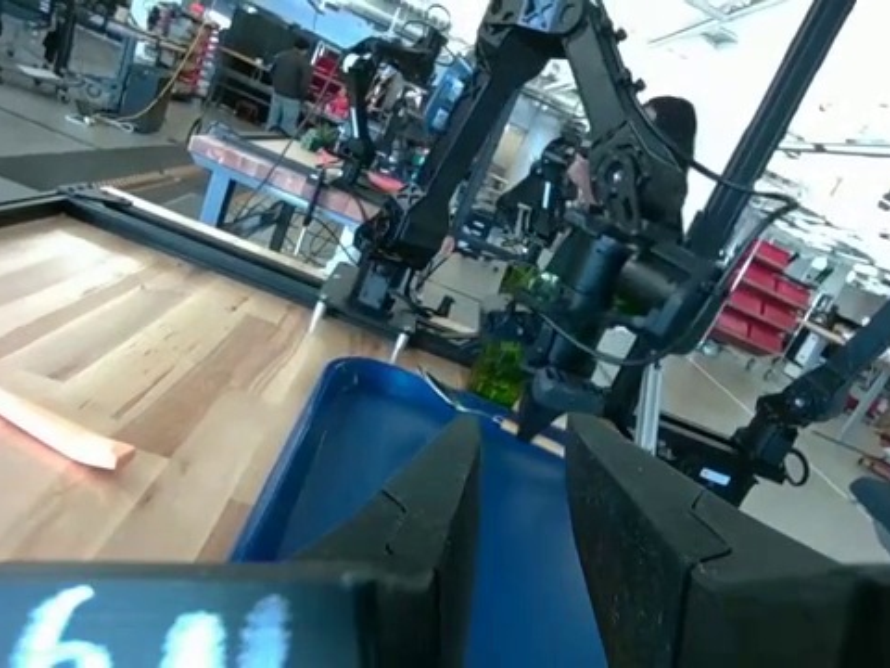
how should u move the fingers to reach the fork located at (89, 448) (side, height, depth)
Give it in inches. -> 9.3 in left, 4.9 in down and 8.3 in forward, gripper frame.
